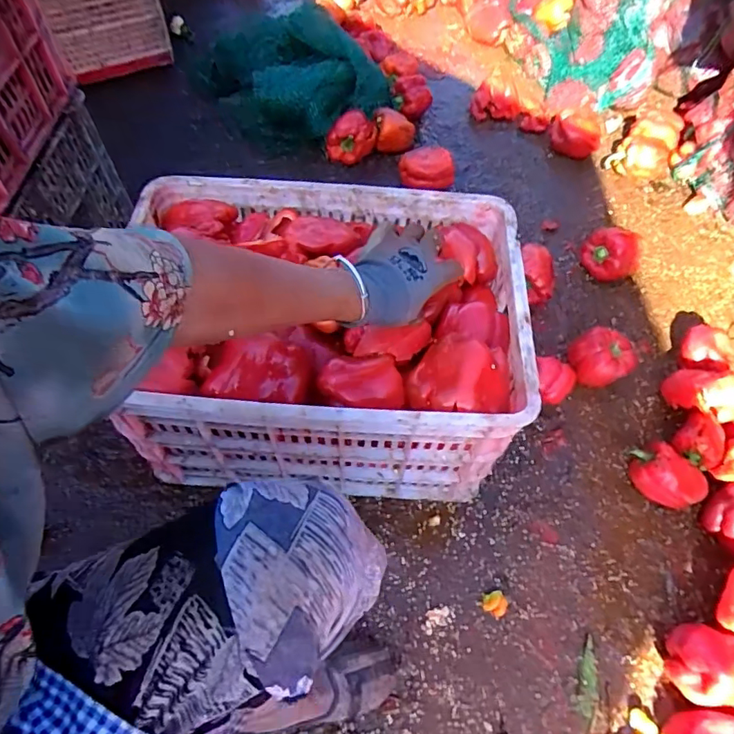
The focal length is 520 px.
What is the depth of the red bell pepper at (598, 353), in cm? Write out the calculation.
Edges: (573, 370), (630, 341)
True size: about 10.8 cm
Apparent size = sqrt((630 - 573)^2 + (370 - 341)^2) = 64 px
Distance = focal length * true size / apparent size = 520 * 10.8 / 64 = 87.8 cm
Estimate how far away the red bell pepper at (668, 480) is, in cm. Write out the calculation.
Edges: (632, 450), (698, 503)
True size: about 12.7 cm
Apparent size = sqrt((698 - 632)^2 + (503 - 450)^2) = 85 px
Distance = focal length * true size / apparent size = 520 * 12.7 / 85 = 77.7 cm
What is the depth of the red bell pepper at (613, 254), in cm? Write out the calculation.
Edges: (579, 253), (640, 253)
True size: about 11.8 cm
Apparent size = 640 - 579 = 61 px
Distance = focal length * true size / apparent size = 520 * 11.8 / 61 = 100.6 cm
